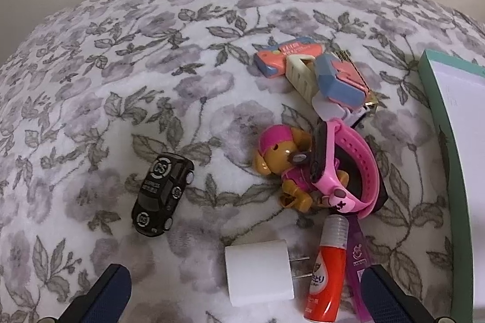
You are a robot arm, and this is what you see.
Question: If a spotlight sweeping sideways lit the orange glue tube first and then the black toy car, which way was it moving, right or left?
Answer: Left.

Question: Moving leftward in the image from the black toy car, is the gripper heading away from or toward the orange glue tube?
Answer: Away from.

